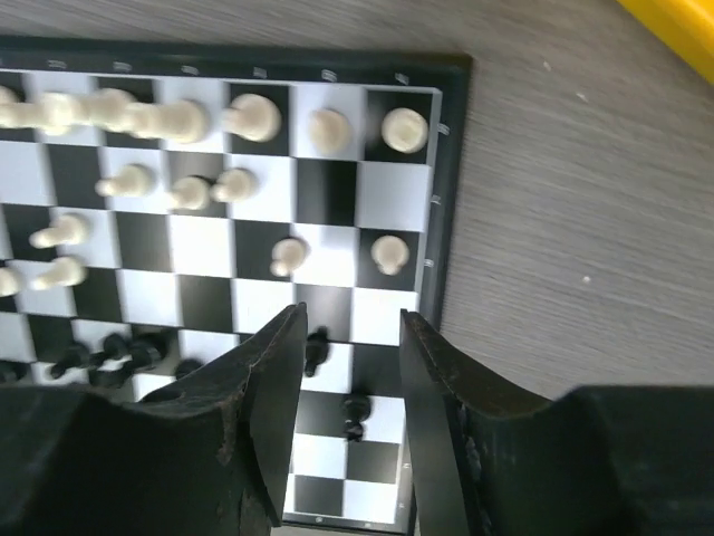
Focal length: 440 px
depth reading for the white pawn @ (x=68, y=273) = 22.5 centimeters
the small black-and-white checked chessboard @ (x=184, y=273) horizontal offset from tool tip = 8.8 centimeters left
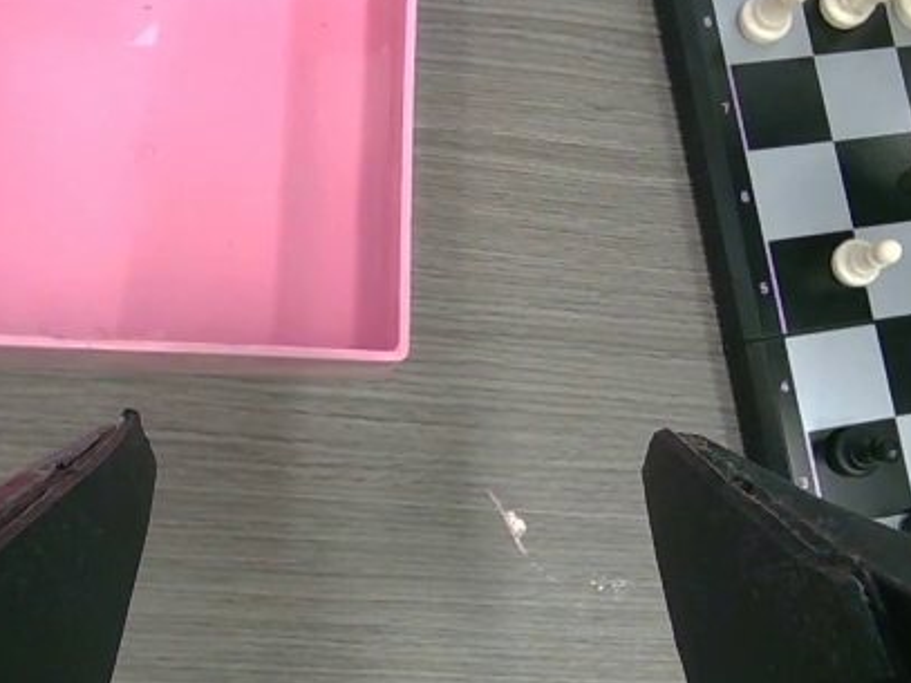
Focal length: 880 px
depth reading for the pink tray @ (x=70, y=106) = 28.8 centimeters
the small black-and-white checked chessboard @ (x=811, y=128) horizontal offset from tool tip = 13.7 centimeters right
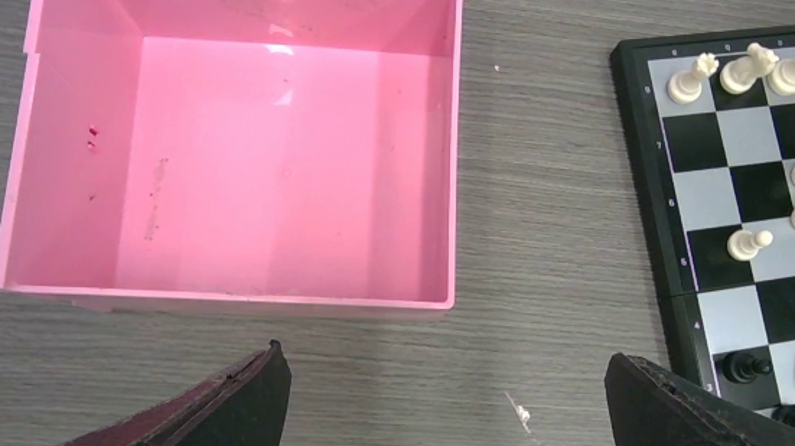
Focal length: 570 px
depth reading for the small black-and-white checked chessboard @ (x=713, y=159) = 29.8 centimeters
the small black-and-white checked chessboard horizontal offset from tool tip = 13.7 centimeters right
